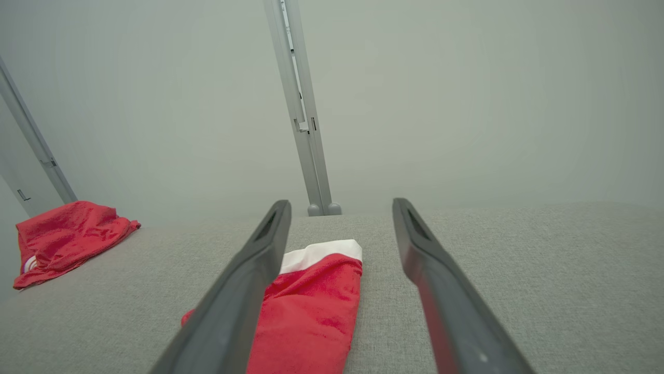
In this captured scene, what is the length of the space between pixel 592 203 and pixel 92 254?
0.867 m

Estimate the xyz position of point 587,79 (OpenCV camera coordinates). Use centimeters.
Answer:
(55.7, -23.3, 52.9)

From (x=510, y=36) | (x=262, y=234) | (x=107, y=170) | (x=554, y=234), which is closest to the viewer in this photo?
(x=262, y=234)

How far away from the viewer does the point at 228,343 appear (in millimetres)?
58

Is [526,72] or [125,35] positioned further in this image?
[125,35]

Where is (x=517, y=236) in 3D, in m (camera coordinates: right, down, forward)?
(0.244, 0.066, 0.331)

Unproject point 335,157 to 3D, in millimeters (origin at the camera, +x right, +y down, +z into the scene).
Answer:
(13, -79, 718)

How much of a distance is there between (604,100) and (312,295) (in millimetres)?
748

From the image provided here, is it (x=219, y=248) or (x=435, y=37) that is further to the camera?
(x=435, y=37)

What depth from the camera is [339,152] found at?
0.709 metres

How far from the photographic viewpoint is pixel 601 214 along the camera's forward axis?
0.355m

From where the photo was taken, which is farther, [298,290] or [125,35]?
[125,35]

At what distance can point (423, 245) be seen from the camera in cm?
8.2

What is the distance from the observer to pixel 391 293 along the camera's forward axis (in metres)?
0.272

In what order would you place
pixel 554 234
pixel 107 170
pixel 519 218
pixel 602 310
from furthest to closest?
pixel 107 170 > pixel 519 218 > pixel 554 234 > pixel 602 310

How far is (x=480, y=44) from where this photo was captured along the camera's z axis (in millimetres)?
545

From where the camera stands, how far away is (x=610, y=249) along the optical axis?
0.283 meters

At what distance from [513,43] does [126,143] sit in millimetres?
1131

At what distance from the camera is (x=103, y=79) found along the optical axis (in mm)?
756

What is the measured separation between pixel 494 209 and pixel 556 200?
0.399m

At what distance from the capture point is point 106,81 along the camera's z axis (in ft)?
2.487

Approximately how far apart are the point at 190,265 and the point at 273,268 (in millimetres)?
358

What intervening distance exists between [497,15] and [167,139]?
0.937 meters
